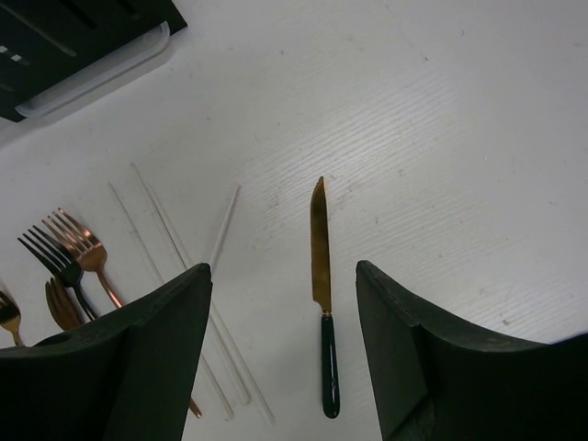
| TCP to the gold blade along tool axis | 11.2 cm. |
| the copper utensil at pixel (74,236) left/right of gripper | Left. |
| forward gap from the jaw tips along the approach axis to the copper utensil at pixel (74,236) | 11.8 cm. |
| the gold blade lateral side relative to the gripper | Right. |
